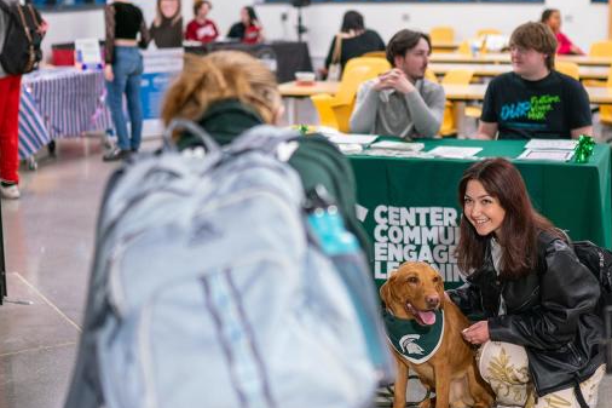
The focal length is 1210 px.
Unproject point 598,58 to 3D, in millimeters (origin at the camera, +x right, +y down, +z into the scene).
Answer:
(2854, -1417, 11772)

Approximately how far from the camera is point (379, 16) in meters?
18.2

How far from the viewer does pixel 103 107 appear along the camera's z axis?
10671 mm

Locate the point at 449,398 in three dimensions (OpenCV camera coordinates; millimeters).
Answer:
(485, 659, 4043)

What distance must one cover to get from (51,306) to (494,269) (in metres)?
2.45

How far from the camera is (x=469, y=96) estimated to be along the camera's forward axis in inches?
320

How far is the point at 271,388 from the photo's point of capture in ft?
4.71

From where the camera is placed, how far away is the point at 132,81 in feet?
32.0

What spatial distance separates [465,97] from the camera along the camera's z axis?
8.15 meters

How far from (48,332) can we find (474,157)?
1951mm

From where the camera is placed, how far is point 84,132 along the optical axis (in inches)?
409

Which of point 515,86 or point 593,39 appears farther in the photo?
point 593,39

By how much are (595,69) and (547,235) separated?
7450 millimetres

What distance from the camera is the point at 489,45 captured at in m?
12.0

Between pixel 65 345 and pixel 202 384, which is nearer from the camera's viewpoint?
pixel 202 384

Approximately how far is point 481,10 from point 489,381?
14.3m

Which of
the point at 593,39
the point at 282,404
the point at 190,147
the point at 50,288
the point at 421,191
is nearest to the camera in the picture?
the point at 282,404

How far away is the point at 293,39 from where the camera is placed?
18.4 m

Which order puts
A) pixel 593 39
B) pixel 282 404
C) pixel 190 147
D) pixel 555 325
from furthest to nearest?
pixel 593 39
pixel 555 325
pixel 190 147
pixel 282 404

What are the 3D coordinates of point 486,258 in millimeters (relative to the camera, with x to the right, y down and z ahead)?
(591, 178, 3920)

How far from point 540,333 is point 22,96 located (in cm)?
607

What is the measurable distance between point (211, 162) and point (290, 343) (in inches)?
12.6
